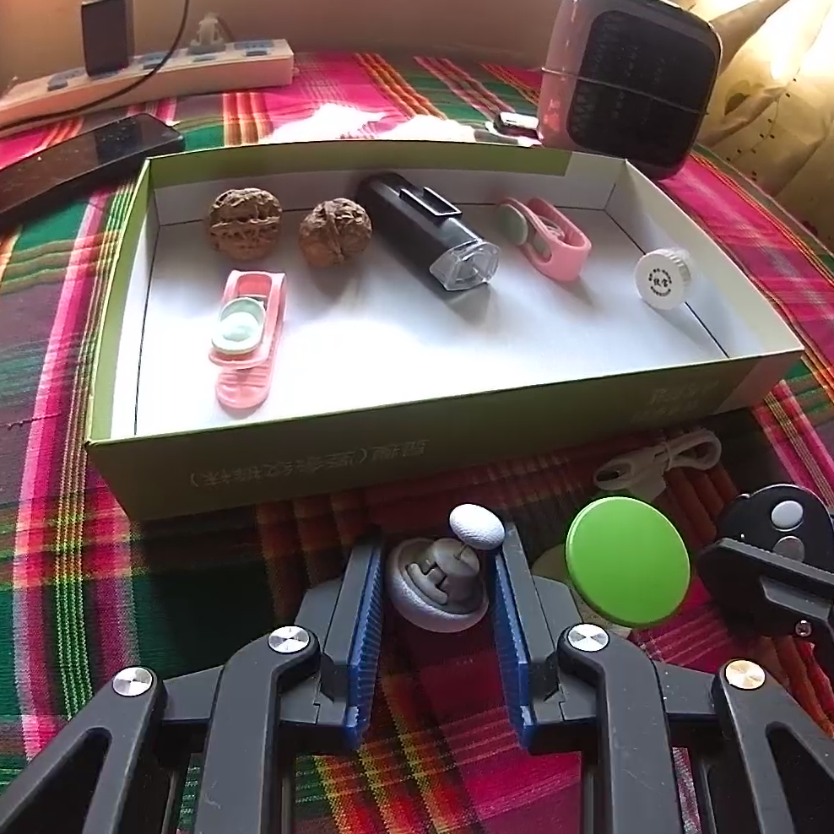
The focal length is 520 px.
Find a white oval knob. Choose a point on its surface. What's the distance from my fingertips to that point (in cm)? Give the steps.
Where the fingertips would meet: at (432, 541), depth: about 13.1 cm
White oval knob: at (477, 523), depth: about 10.6 cm
Forward = object depth - fingertip depth = 10.6 - 13.1 = -2.5 cm
Right of the fingertips: about 0.9 cm
Down from the fingertips: about -1.0 cm
Straight-line distance = sqrt(forward^2 + right^2 + down^2) = sqrt((-2.5)^2 + 0.9^2 + (-1.0)^2) = 2.8 cm
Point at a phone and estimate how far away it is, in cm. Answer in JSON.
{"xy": [46, 176], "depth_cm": 20.2}
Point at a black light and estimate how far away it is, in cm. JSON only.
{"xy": [426, 239], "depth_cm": 19.1}
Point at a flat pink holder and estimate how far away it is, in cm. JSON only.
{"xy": [246, 340], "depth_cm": 13.6}
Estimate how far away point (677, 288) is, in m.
0.204
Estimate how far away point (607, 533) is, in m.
0.113
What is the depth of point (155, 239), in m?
0.188
